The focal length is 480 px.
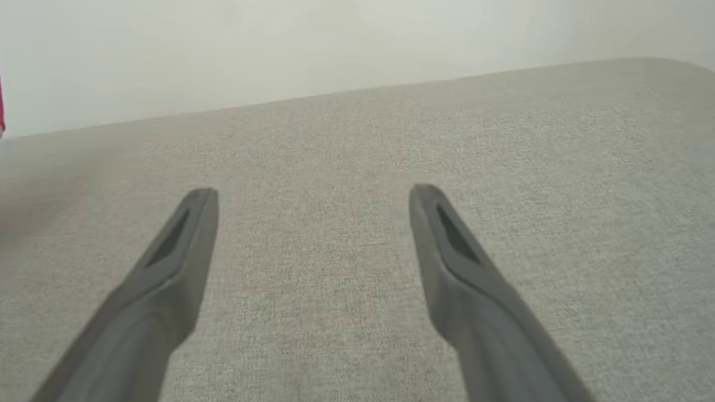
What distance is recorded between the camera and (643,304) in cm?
22.3

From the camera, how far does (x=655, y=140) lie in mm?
336

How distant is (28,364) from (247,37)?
0.498m

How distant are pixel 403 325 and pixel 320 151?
173 mm

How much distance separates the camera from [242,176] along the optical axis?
0.343m

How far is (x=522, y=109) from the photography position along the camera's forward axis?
39.4 centimetres

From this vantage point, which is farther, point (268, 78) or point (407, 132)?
point (268, 78)

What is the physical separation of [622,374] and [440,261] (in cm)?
15.5

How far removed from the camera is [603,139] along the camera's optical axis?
343 millimetres

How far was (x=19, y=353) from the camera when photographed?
230 mm

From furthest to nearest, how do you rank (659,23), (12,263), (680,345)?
1. (659,23)
2. (12,263)
3. (680,345)

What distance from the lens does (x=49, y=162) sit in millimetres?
398

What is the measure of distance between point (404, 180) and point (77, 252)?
211 millimetres

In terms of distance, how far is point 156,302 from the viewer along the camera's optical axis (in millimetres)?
80

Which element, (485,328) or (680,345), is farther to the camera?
(680,345)

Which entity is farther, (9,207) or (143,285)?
(9,207)

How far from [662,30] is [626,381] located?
61.2 cm

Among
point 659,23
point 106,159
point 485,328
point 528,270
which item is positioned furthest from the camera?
point 659,23

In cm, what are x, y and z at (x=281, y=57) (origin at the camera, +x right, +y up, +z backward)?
(-10.1, 19.6, -63.9)

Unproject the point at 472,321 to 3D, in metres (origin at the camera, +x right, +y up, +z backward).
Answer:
(0.019, -0.019, -0.079)

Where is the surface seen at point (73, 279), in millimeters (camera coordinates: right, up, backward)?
(-163, -45, -268)

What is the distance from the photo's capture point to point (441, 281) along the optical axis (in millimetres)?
88

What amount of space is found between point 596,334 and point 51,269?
0.965 ft
